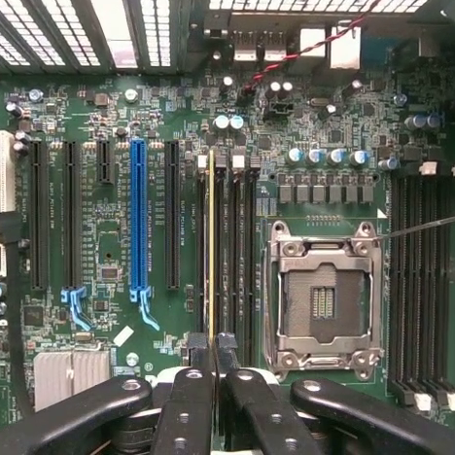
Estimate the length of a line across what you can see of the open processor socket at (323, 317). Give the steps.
True span ≈ 8.3 cm
Edges: (323, 237), (323, 368)
Span in the image = 368 - 237 = 131 px
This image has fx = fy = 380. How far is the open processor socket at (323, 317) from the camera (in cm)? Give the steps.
Distance from the camera = focal length · true span / span in the image = 380 · 8.3 / 131 = 24.1 cm
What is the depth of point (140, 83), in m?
0.238
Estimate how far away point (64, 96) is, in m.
0.236
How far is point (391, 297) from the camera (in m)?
0.244
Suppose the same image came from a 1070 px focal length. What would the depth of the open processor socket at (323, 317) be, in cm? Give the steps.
Distance from the camera = focal length · true span / span in the image = 1070 · 8.3 / 131 = 67.8 cm
